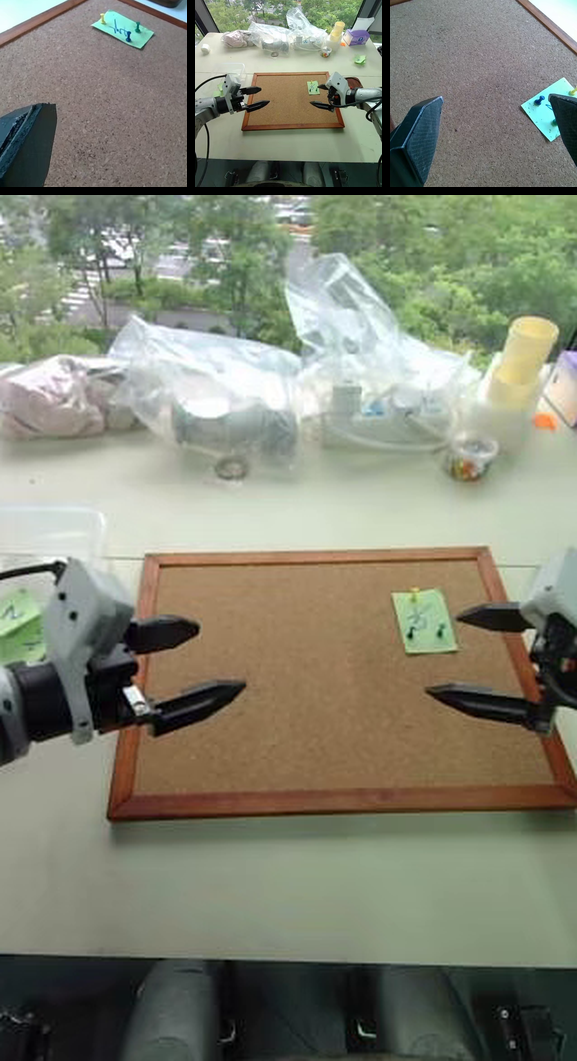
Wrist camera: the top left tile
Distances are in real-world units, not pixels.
Straight-line distance, the spot at pixel column 119, row 137 to the spot at pixel column 156, row 36: 18.8 cm.
The depth of the spot at pixel column 57, row 167 is 17.9 cm.
The range from the camera to the spot at pixel column 119, row 137 is 20.4 cm.
Seen from the camera, the spot at pixel column 0, row 175 lies at a depth of 5.9 cm.
Relative to the camera, the spot at pixel column 164, row 98 sits at a depth of 24.6 cm.
Out of the spot at pixel column 156, row 36 and the spot at pixel column 129, row 169, closest to the camera is the spot at pixel column 129, row 169.
The estimated depth of the spot at pixel column 150, row 40 from the camera is 32.0 cm.
